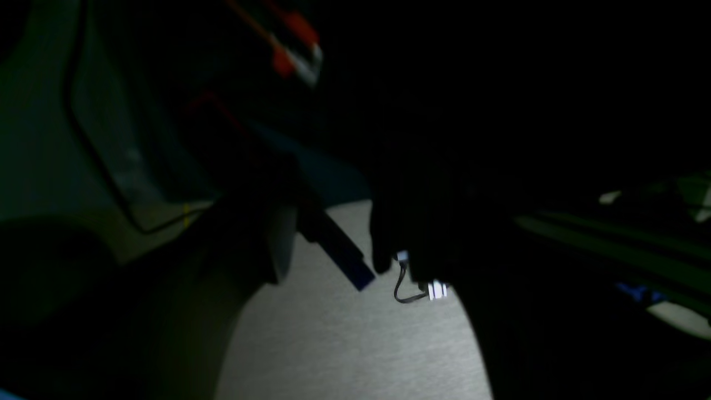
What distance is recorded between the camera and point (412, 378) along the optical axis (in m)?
1.00

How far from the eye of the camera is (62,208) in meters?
0.17

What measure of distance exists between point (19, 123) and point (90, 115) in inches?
1.47

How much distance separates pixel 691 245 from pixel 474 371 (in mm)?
906

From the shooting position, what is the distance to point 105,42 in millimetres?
157

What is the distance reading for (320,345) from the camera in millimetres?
946

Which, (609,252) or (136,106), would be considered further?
(609,252)

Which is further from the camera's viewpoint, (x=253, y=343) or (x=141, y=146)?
(x=253, y=343)

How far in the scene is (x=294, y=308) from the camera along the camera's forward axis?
91.9 centimetres

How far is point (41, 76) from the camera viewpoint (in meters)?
0.16

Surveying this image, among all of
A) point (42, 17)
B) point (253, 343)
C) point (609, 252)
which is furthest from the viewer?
point (253, 343)

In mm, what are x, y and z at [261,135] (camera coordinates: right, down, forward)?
(-58, -40, 175)

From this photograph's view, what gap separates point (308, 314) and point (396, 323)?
0.916 feet

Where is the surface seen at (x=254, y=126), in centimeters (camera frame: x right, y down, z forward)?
(-6.1, -4.4, 17.3)

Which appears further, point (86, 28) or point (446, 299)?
point (446, 299)

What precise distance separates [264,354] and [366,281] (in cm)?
85.9

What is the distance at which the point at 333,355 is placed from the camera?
957 mm

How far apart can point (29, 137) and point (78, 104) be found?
0.03 m

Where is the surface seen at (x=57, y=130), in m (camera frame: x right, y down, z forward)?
(-0.166, -0.040, 0.162)

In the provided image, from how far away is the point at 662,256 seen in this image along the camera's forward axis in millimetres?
273

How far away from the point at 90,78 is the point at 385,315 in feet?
3.01

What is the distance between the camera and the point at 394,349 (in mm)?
969

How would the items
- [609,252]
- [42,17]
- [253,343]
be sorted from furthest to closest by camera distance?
[253,343] → [609,252] → [42,17]
